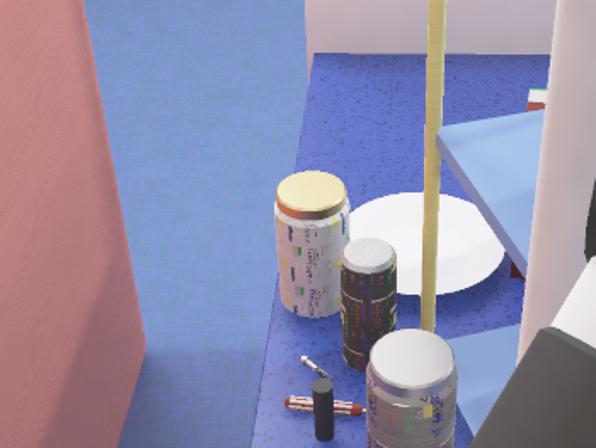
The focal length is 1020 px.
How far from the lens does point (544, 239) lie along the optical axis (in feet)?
1.743

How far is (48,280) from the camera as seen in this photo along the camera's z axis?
4.752ft

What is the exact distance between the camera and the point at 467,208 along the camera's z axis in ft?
3.917

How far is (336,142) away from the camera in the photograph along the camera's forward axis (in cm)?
136.3

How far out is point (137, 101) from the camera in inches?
110.00

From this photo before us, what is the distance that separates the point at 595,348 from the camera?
1.096 ft
